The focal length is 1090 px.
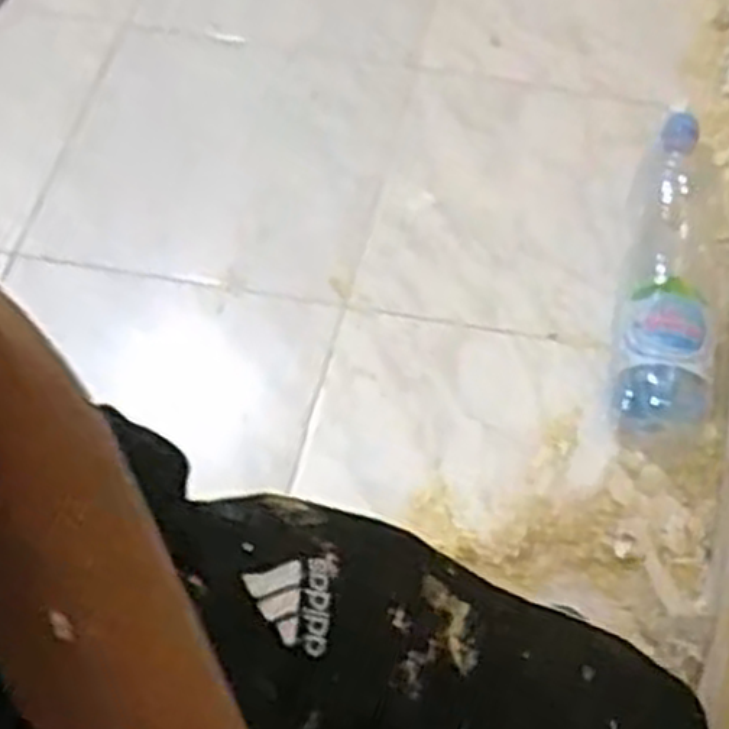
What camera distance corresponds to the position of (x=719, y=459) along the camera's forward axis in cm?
86.4

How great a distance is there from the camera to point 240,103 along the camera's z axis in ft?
3.814

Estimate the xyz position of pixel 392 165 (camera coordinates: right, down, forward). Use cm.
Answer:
(3.0, -18.9, 109.3)

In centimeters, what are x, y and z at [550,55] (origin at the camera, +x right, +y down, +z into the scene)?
(20.2, -32.9, 120.9)

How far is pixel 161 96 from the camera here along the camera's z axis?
3.906ft

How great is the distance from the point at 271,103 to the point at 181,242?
0.189 metres

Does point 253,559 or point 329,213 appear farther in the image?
point 329,213

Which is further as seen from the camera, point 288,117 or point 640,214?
point 288,117

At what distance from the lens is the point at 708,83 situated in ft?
3.608

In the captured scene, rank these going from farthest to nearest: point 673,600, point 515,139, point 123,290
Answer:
point 515,139, point 123,290, point 673,600

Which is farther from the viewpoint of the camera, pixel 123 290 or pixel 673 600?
pixel 123 290

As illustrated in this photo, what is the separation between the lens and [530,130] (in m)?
1.102

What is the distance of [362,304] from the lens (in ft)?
3.268

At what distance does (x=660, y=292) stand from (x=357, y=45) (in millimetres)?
476

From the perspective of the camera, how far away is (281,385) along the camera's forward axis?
0.939 m

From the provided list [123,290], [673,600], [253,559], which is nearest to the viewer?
[253,559]

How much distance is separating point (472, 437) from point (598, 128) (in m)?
0.382

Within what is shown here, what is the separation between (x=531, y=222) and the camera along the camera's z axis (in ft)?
3.368

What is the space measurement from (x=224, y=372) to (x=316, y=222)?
0.199 meters

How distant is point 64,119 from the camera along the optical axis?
1.177m

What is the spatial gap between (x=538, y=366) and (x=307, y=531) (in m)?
0.412

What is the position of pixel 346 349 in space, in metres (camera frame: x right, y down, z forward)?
(-0.014, -0.012, 0.962)

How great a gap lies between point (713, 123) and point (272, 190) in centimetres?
43.5
